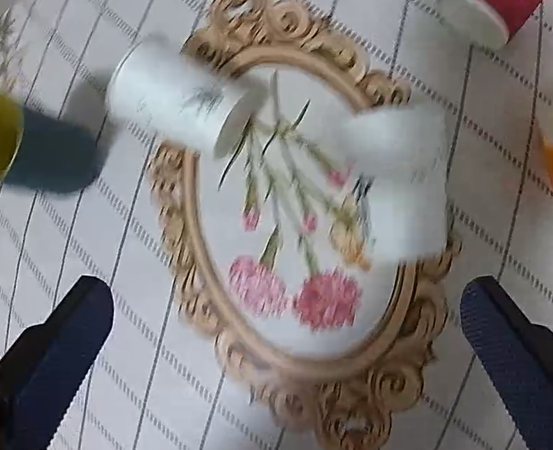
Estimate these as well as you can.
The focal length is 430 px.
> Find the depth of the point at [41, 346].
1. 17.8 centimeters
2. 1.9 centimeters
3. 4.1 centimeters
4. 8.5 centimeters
4.
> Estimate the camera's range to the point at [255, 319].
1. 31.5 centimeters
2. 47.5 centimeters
1.
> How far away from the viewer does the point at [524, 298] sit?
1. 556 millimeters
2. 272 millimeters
2.
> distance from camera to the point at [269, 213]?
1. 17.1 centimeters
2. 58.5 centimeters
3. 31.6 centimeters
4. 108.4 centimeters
3.
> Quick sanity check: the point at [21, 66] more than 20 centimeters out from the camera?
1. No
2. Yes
2.
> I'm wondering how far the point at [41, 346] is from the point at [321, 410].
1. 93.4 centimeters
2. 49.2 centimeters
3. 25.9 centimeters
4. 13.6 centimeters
3.
